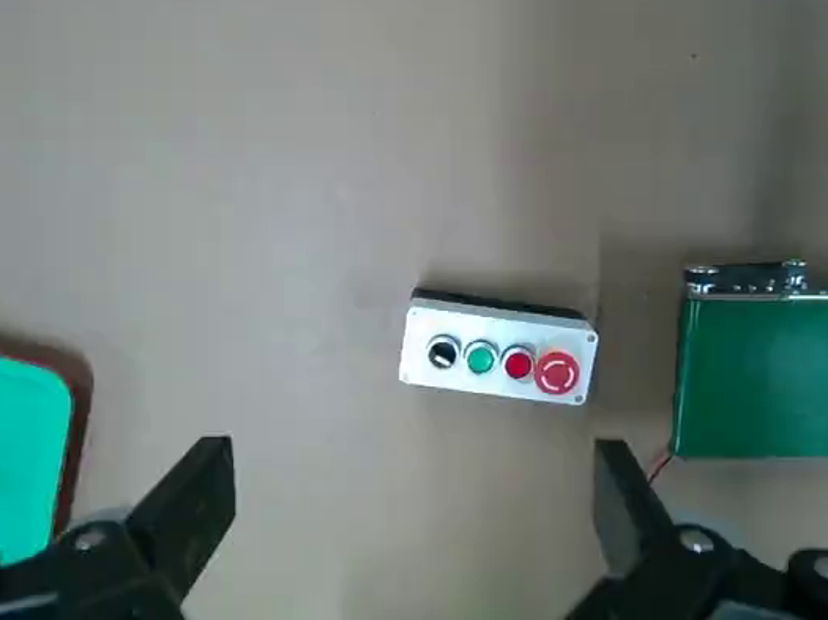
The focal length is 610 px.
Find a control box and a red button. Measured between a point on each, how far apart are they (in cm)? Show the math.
Control box: pixel (477, 344), depth ≈ 53.3 cm
Red button: pixel (559, 371), depth ≈ 52.3 cm
Gap across the image ≈ 7.3 cm
Depth gap = 53.3 − 52.3 = 1.0 cm
Distance = √(gap across the image² + depth gap²) = √(7.3² + 1.0²) = 7.4 cm
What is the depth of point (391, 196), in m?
0.58
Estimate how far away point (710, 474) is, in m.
0.64
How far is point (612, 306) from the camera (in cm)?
60.4
